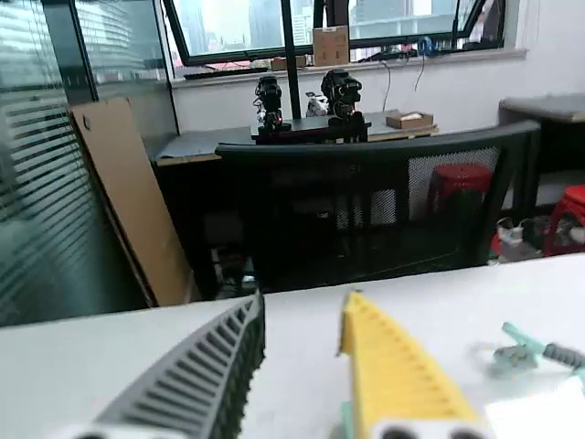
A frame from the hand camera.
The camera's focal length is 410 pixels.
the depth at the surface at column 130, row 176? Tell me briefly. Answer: Estimated at 1098 mm.
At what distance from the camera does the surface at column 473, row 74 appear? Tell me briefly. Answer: I'd estimate 1770 mm.
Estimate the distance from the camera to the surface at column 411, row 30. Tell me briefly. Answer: About 1850 mm from the camera.
